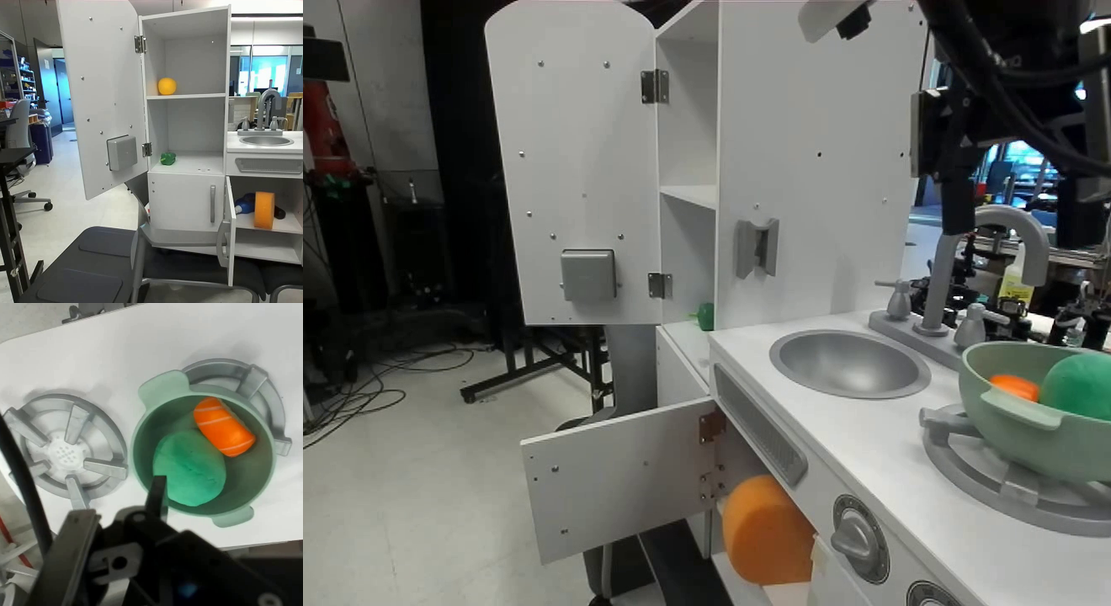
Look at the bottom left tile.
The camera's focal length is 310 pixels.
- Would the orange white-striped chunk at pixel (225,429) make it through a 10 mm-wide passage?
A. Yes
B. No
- B
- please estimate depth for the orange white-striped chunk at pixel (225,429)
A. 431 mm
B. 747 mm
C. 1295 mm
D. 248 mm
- D
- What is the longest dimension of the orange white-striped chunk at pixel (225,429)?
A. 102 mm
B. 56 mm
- B
